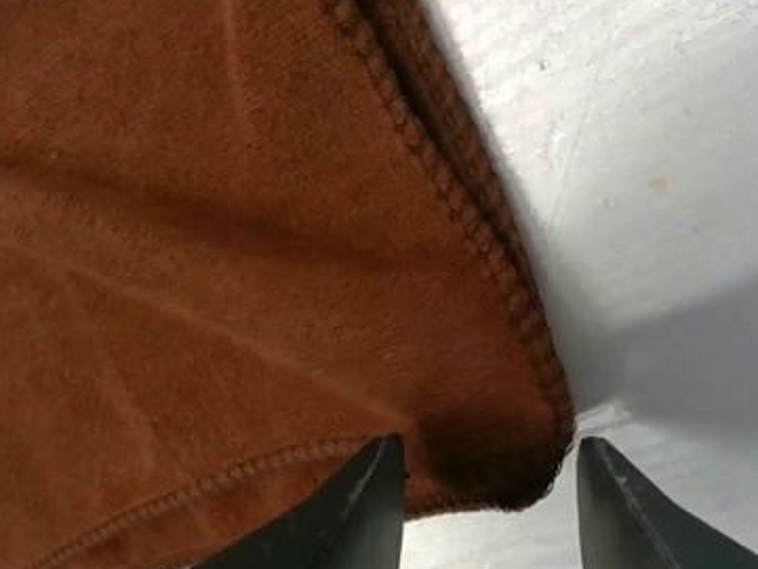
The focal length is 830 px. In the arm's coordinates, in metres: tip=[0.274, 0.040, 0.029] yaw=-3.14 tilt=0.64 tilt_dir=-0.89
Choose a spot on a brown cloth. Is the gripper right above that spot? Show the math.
Brown cloth: at (165, 237)
Spot straight below the gripper: (514, 431)
Offset right in the image ≈ -0.076 m
Offset up in the image ≈ 0.032 m
Image right, in the arm's axes = (cos(yaw), sin(yaw)) = (cos(-3.14), sin(-3.14)) = (-1.000, -0.002)
Image up, in the arm's axes = (-sin(yaw), cos(yaw)) = (0.002, -1.000)
Move = offset right * image right + offset up * image up = -0.076 * (-1.000, -0.002) + 0.032 * (0.002, -1.000) = (0.076, -0.032) m
New position = tip + move = (0.274, 0.040) + (0.076, -0.032) = (0.350, 0.008) m
Distance to move = sqrt(0.076^2 + (-0.032)^2) = 0.082 m
Lined up (within 0.02 m)? 0.082 >= 0.02, so no
